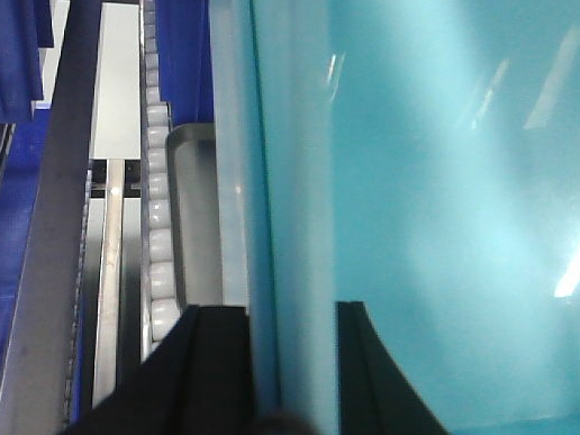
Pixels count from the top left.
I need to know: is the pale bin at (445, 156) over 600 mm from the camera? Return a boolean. False
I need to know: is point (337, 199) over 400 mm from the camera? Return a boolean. False
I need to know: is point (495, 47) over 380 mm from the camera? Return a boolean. False
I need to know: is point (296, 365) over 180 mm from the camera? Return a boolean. False
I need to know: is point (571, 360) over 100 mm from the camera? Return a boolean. True
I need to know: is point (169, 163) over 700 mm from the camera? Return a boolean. False
